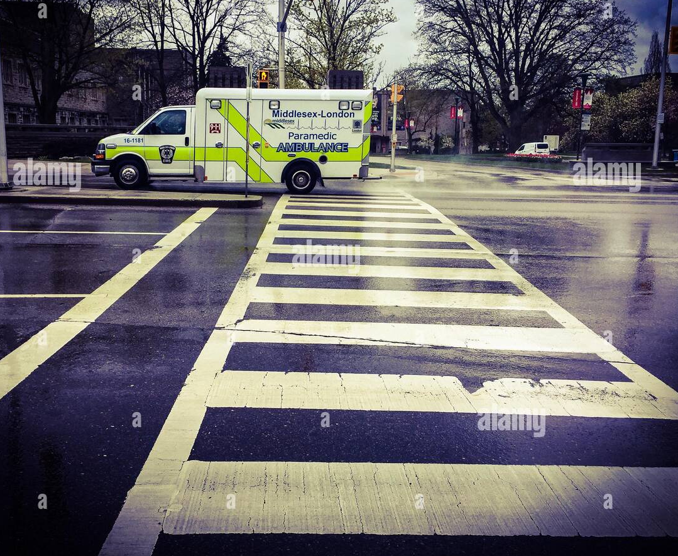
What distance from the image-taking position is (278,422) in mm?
4232

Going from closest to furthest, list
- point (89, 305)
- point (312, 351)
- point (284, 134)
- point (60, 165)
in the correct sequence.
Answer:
point (312, 351) < point (89, 305) < point (284, 134) < point (60, 165)

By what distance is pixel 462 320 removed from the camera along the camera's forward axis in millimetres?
6826

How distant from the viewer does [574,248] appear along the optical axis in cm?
1132

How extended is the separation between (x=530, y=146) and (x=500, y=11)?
470 inches

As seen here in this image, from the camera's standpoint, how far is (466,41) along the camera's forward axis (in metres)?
53.3

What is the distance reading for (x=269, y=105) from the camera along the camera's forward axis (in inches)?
720

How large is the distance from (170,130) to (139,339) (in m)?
13.2

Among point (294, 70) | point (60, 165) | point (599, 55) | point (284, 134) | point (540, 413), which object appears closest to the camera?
point (540, 413)

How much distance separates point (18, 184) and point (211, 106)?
596cm

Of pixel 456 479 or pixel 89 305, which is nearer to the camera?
pixel 456 479

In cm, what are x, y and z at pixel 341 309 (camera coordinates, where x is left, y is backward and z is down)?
(-3, -710, 34)

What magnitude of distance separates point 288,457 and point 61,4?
3476 cm

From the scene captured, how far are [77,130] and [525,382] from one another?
32.5 metres

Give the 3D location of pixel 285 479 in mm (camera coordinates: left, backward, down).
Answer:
(286, -3531, 1079)

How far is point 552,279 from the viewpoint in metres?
8.90

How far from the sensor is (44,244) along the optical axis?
10356mm

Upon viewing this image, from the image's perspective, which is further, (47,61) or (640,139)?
(640,139)

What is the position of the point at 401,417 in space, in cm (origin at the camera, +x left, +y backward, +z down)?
(-41, -437, 92)

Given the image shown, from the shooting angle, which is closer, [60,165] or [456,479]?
[456,479]

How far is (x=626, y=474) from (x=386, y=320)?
3309 mm

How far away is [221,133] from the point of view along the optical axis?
18.1m

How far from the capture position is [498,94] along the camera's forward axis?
181ft
